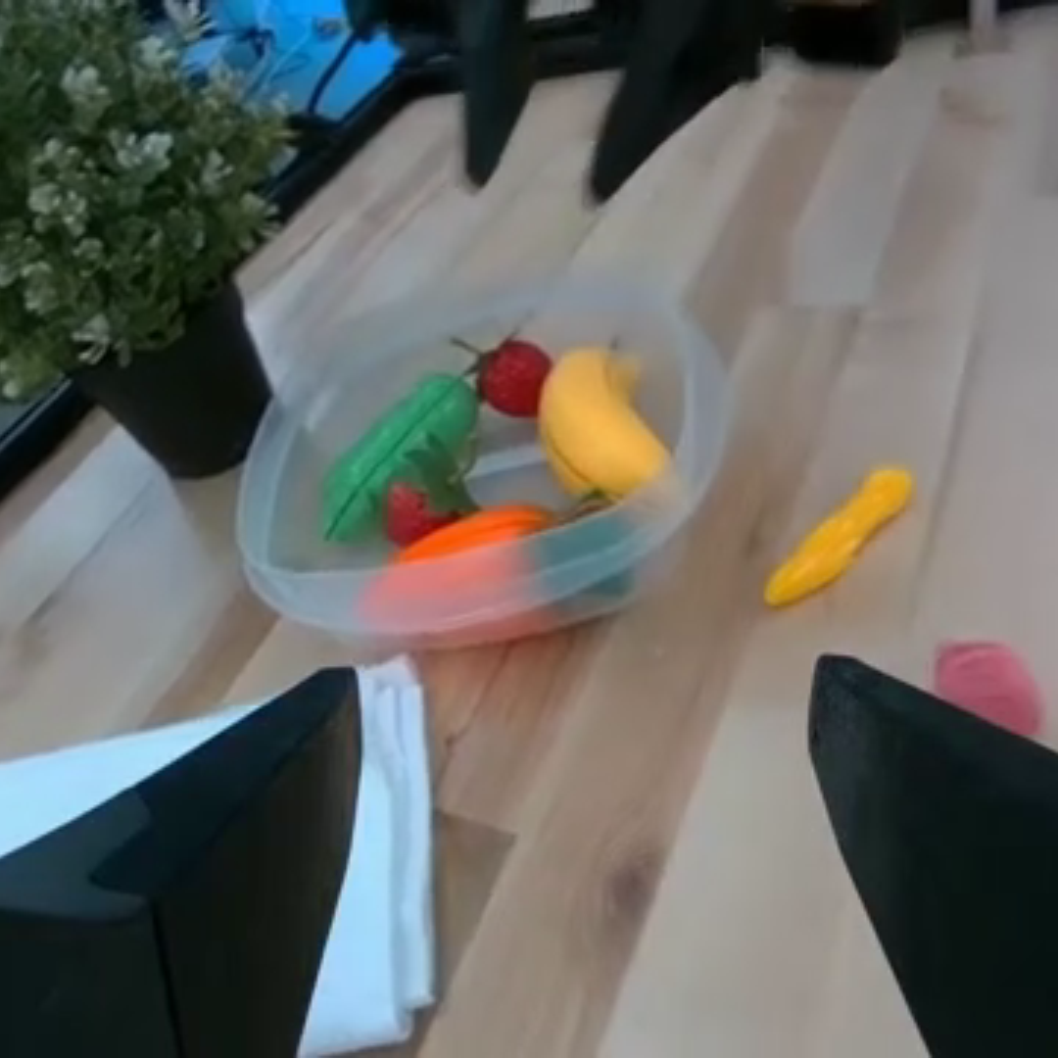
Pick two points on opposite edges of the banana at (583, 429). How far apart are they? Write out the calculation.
Real span ≈ 3.6 cm
Opposite edges: (546, 446), (637, 407)
Apparent span = √((637 − 546)² + (446 − 407)²) = 99 px
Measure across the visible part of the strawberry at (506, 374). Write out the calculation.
Real span ≈ 3.0 cm
Opposite edges: (506, 339), (506, 412)
Apparent span = 412 − 339 = 73 px
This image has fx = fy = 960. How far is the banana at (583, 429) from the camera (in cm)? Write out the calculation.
Depth = focal length × real span ÷ apparent span = 960 × 3.6 ÷ 99 = 34.9 cm
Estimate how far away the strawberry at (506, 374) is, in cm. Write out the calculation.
Depth = focal length × real span ÷ apparent span = 960 × 3.0 ÷ 73 = 39.5 cm
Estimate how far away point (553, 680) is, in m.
0.32
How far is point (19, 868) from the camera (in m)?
0.06
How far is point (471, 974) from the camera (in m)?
0.26
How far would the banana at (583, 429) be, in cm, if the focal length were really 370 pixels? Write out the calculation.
Depth = focal length × real span ÷ apparent span = 370 × 3.6 ÷ 99 = 13.5 cm
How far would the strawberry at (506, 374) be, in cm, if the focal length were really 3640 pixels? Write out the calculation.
Depth = focal length × real span ÷ apparent span = 3640 × 3.0 ÷ 73 = 149.6 cm
